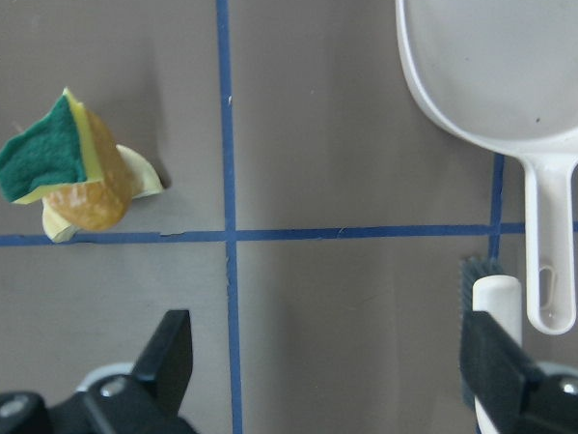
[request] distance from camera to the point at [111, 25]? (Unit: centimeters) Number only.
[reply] 37.8
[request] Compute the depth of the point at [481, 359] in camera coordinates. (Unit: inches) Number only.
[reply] 5.0
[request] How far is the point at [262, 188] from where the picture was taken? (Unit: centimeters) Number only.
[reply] 39.6
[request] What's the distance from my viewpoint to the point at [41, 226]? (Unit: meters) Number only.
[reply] 0.400
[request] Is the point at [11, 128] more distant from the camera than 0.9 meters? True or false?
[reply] False.
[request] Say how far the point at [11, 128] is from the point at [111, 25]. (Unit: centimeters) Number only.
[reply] 12.6
